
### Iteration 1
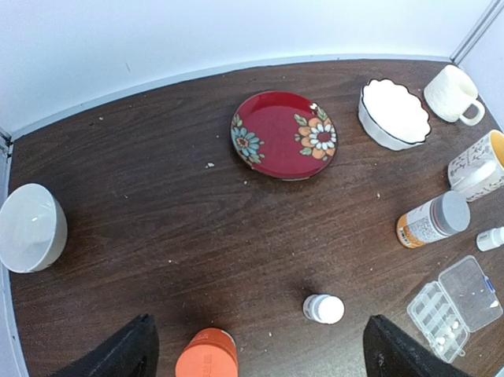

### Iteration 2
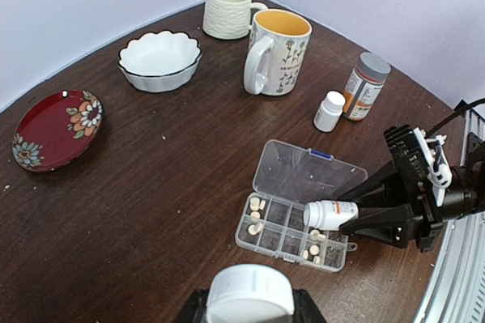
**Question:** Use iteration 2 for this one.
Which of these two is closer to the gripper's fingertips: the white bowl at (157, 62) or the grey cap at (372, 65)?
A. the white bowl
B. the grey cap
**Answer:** B. the grey cap

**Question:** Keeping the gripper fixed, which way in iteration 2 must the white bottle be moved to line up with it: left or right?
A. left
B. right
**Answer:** A. left

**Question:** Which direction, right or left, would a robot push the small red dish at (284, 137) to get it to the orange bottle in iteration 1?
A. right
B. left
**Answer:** B. left

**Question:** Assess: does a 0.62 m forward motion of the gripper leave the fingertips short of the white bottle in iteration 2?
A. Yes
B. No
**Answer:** B. No

